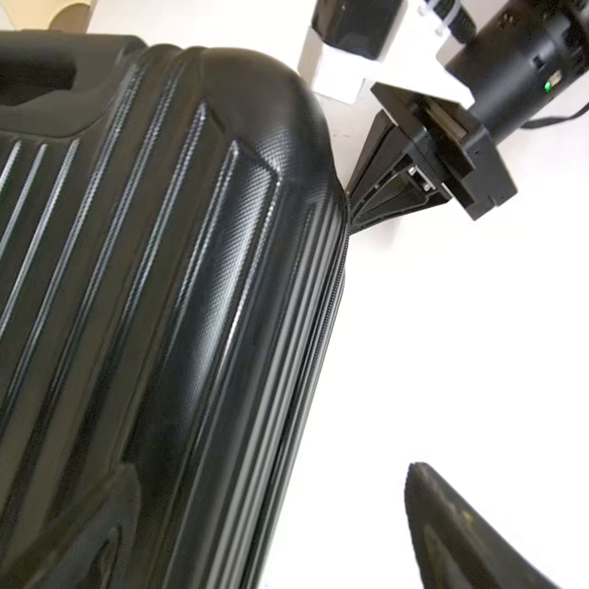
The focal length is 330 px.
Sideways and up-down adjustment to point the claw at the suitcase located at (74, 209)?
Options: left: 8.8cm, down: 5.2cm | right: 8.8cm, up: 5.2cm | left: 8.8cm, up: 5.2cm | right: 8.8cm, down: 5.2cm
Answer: left: 8.8cm, up: 5.2cm
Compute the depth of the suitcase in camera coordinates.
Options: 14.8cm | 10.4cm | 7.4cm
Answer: 14.8cm
